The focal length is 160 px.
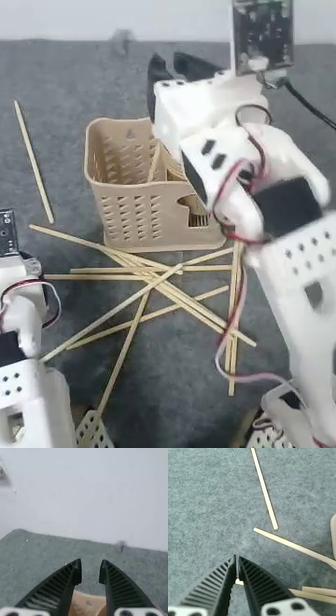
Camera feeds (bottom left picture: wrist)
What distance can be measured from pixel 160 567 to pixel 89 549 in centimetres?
21.1

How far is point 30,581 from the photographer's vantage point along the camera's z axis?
46.4 cm

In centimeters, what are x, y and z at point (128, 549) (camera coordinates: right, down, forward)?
(13.5, 5.2, 46.7)

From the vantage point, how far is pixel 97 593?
0.39 meters

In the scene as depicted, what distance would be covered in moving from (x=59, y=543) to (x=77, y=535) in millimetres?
69

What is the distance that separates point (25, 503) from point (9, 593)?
11.14 inches

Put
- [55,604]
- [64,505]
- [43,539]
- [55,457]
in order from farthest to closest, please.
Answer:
[43,539]
[64,505]
[55,457]
[55,604]

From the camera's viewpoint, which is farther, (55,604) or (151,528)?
(151,528)

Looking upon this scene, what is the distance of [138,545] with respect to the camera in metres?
0.48

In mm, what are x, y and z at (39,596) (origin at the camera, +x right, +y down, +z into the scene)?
(-23, 34, 83)

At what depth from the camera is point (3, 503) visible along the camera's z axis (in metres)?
0.58

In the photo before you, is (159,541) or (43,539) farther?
(43,539)

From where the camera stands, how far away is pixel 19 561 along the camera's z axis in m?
0.54

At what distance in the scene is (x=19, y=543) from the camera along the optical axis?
61.6cm

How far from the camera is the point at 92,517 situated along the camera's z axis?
0.48 meters

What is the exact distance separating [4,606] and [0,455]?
40.7 centimetres

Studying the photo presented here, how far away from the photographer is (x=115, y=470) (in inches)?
14.08

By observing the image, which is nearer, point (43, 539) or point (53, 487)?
point (53, 487)

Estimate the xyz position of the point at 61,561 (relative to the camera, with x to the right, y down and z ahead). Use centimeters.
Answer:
(-6.8, 9.3, 49.2)

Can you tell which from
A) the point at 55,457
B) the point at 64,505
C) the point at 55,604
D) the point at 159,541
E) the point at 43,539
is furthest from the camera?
the point at 43,539

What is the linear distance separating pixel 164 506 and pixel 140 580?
0.618 feet

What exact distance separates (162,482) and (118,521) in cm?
15.7

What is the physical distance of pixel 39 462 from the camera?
0.42 meters
